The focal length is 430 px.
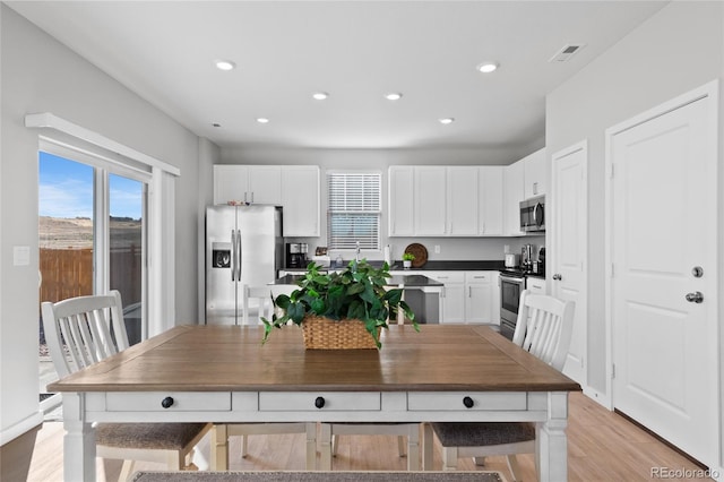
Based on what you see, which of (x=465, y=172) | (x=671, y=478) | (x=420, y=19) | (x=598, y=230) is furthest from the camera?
(x=465, y=172)

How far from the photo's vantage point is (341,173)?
6.27 m

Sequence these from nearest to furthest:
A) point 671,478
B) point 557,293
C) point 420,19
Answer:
point 671,478
point 420,19
point 557,293

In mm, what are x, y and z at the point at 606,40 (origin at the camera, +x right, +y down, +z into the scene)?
(1655, -1357, 2936)

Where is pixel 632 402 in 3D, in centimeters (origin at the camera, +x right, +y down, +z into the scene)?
(175, 104, 281)

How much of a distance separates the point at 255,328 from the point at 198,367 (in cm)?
65

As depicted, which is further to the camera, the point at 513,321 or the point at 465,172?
the point at 465,172

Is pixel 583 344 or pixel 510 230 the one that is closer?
pixel 583 344

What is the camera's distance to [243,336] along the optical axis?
1902 mm

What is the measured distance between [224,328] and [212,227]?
3608mm

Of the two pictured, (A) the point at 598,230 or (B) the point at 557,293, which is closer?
(A) the point at 598,230

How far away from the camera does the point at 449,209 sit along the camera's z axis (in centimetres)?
596

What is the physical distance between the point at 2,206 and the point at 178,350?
1.71 meters

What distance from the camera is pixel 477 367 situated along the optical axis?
1.43 metres

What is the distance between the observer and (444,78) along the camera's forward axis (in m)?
3.63

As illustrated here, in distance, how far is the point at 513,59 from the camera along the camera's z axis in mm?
3273

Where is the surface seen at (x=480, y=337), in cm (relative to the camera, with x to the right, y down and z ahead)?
(51, 42, 188)

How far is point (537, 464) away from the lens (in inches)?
58.1

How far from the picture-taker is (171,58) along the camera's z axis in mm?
3205

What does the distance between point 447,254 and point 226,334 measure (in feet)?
15.5

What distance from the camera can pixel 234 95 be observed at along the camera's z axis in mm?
4004

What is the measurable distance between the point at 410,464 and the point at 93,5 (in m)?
2.97

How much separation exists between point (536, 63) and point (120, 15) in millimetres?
2896
